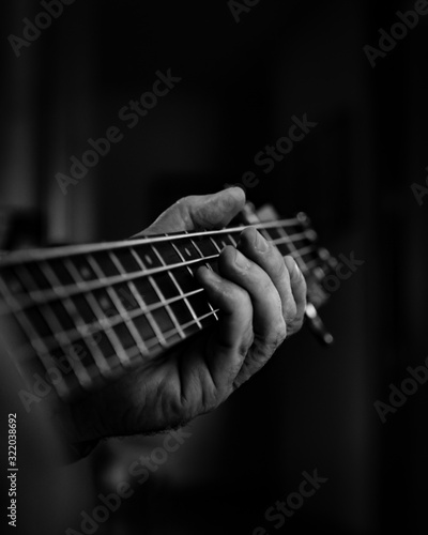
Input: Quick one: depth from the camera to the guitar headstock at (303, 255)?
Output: 65.0 centimeters.
